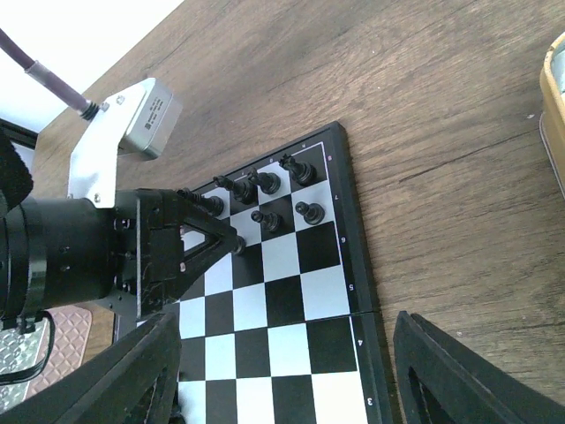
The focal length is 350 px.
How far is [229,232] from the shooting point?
0.258 m

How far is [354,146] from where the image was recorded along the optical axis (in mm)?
266

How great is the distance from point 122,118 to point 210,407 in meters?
0.212

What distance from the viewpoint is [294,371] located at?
0.225 metres

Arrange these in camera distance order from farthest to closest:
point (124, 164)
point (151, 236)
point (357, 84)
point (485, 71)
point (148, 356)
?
1. point (124, 164)
2. point (357, 84)
3. point (485, 71)
4. point (151, 236)
5. point (148, 356)

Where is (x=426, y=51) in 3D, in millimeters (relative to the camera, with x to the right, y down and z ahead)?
(108, -118, 252)

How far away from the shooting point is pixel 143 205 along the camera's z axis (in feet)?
0.557

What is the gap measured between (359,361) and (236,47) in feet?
1.155

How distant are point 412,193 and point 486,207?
0.045 m

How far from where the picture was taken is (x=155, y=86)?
19.0 cm

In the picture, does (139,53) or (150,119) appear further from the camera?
(139,53)

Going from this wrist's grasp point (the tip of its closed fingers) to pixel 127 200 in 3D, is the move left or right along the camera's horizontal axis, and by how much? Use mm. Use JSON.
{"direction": "left", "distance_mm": 80}

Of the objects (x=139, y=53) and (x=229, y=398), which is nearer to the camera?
(x=229, y=398)

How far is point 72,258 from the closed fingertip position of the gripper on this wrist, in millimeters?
124

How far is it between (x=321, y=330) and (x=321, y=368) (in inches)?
0.90

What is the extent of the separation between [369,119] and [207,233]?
0.149 m

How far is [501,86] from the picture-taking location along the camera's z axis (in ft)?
0.703

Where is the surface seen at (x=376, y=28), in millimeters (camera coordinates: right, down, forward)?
(80, -152, 284)

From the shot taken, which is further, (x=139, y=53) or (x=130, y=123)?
(x=139, y=53)

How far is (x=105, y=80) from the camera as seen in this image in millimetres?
600

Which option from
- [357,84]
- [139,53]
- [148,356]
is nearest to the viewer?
[148,356]

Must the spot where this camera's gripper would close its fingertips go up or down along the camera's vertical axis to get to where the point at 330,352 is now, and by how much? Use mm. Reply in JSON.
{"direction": "down", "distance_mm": 53}

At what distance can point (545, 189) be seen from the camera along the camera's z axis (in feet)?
0.613

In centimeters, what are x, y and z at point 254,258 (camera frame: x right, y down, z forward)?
(-2.0, 3.6, 27.1)

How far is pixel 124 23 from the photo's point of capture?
0.565 metres

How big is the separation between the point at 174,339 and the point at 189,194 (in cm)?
19.9

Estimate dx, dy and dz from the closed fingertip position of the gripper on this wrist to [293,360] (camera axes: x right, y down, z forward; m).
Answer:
(0.007, 0.064, 0.133)
